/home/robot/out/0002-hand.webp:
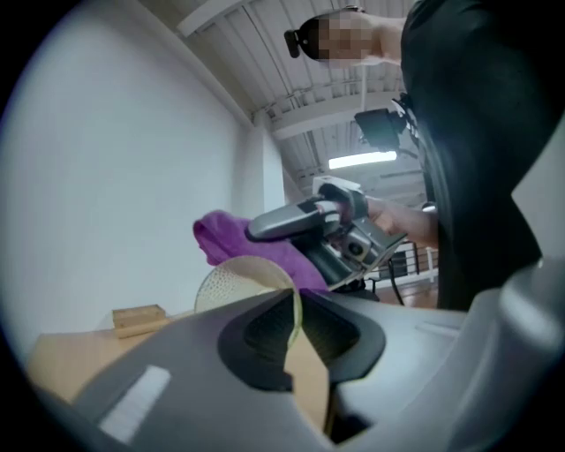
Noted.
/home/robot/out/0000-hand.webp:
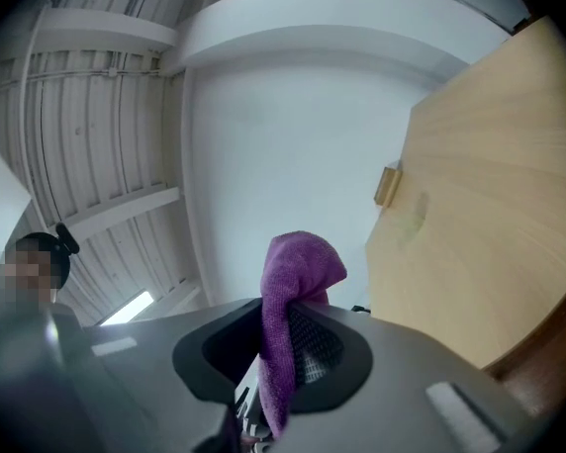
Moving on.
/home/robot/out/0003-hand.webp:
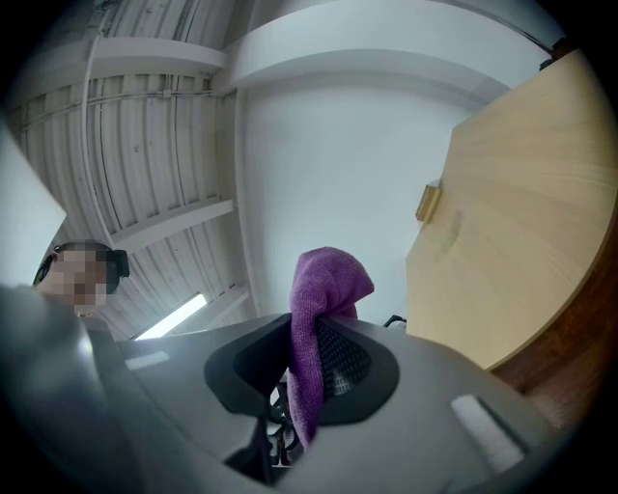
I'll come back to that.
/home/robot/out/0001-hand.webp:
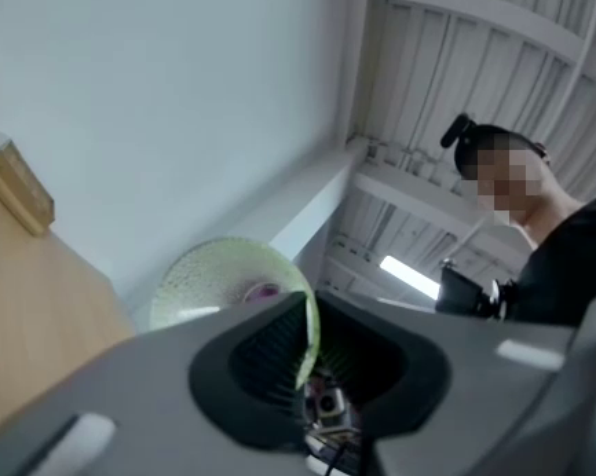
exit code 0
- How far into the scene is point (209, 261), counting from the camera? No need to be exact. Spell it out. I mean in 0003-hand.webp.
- one hundred eighty-two centimetres
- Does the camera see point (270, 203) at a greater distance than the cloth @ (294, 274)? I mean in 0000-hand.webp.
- yes
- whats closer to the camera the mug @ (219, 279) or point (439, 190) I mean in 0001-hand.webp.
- the mug @ (219, 279)
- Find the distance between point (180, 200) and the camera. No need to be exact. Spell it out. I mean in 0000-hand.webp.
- one hundred forty-two centimetres
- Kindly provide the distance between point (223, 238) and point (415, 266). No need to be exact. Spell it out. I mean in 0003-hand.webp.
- two hundred eighteen centimetres
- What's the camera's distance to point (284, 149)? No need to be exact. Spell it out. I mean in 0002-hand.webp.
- two hundred fifteen centimetres
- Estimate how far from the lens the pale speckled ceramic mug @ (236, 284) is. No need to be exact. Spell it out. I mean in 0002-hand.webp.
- twelve centimetres
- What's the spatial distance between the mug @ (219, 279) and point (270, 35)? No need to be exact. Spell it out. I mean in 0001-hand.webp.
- ninety-six centimetres
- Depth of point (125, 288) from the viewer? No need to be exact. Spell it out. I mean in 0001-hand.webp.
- seventy-eight centimetres
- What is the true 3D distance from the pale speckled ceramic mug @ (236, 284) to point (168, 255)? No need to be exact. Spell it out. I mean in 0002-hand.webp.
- sixty-seven centimetres
